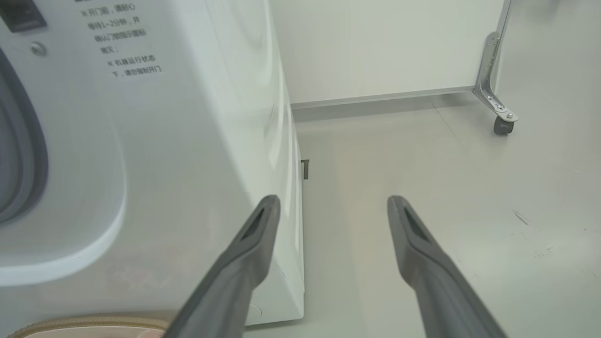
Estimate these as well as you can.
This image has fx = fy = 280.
distance from camera to the surface at (x=50, y=7)? (in mm) No need to be exact. 174
I need to know if the surface at (x=132, y=61) is closer than 400 millimeters to the camera. Answer yes or no. yes
Tell me how far into the scene the surface at (x=301, y=217) sits, measured from the camera. (in mm) No need to be exact. 637
hey which is further back, the surface at (x=564, y=199) or the surface at (x=82, y=298) surface at (x=564, y=199)
Estimate depth: the surface at (x=28, y=51). (in mm) No need to be exact. 192
What's the distance from my viewpoint to the surface at (x=343, y=140)? (in mm) No need to be exact. 900
